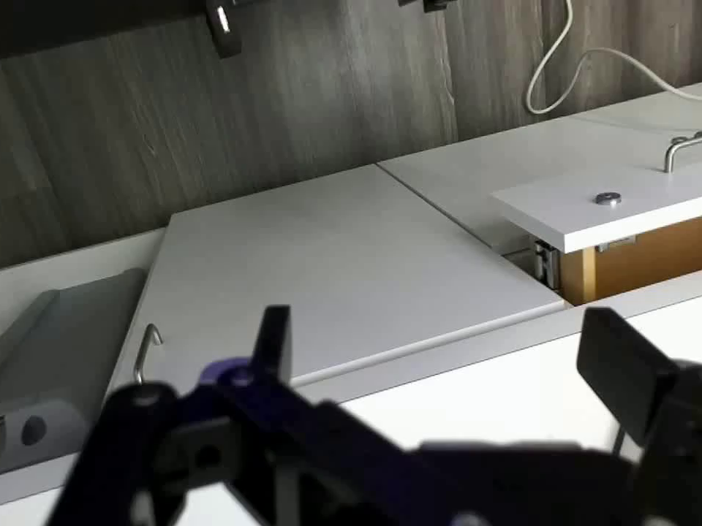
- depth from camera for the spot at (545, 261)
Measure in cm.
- Maybe 55.9 cm.
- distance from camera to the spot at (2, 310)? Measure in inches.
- Somewhere near 44.7 in.
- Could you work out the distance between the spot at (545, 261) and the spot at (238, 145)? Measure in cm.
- Looks like 78.6 cm.
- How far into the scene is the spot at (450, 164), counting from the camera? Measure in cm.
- Estimated at 105.2 cm.
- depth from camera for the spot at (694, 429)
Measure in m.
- I'd say 0.093 m.
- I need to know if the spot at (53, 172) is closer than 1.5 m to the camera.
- Yes
